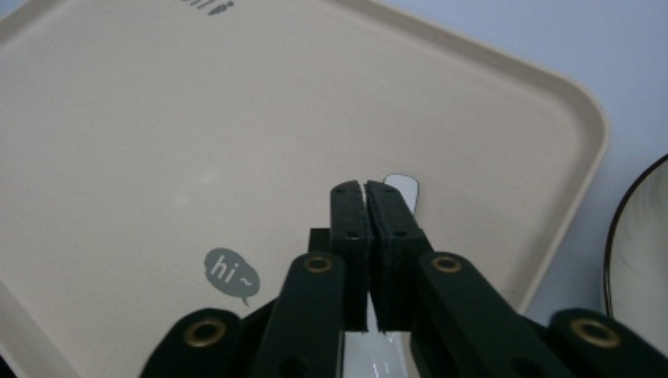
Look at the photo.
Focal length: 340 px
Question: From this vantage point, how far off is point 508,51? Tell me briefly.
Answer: The distance from the camera to point 508,51 is 20.5 centimetres.

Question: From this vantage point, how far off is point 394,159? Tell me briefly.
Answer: The distance from the camera to point 394,159 is 17.9 centimetres.

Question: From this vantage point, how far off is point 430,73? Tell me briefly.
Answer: The distance from the camera to point 430,73 is 20.1 centimetres.

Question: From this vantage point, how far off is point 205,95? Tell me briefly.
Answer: The distance from the camera to point 205,95 is 21.1 centimetres.

